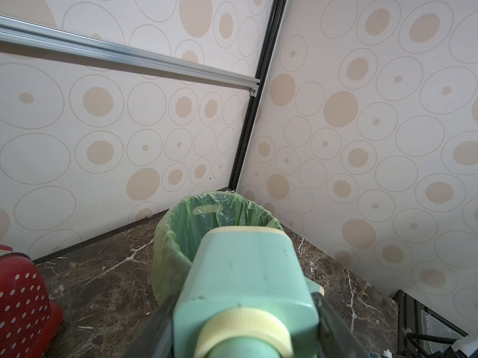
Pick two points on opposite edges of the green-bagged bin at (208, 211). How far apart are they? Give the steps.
True size ~ 20.1 cm
Opposite edges: (152, 263), (253, 202)
Size in pixels = sqrt((253 - 152)**2 + (263 - 202)**2) = 118 px
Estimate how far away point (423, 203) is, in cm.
60.2
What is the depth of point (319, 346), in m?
0.076
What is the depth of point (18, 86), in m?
0.351
